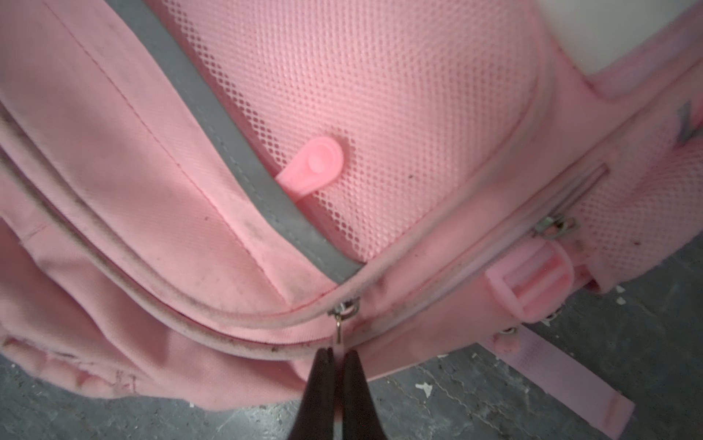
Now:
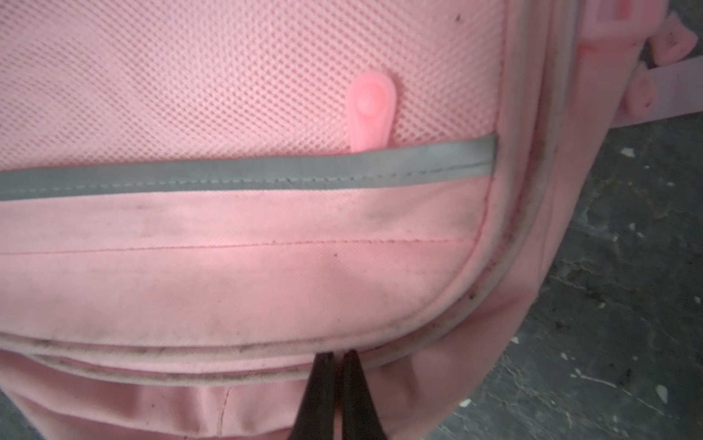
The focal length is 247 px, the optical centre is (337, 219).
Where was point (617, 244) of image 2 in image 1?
[527, 395]
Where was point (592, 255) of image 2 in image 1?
[507, 401]
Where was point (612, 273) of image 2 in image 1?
[520, 419]
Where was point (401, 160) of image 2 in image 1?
moved
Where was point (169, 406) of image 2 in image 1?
out of view
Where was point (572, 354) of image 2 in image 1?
out of view
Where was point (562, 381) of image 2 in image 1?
out of view
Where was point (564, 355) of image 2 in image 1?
out of view
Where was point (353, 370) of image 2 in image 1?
on the gripper
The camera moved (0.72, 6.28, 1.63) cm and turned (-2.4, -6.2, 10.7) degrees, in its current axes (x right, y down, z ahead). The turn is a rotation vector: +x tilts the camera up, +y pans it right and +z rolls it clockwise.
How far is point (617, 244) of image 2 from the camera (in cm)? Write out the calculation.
Same point in image 1: (527, 395)
Lens distortion: small, but non-square pixels can throw off triangulation
Estimated depth ~ 13.5 cm
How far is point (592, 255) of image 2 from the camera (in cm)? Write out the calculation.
Same point in image 1: (507, 401)
Lens distortion: small, but non-square pixels can throw off triangulation
Estimated depth ~ 13.7 cm
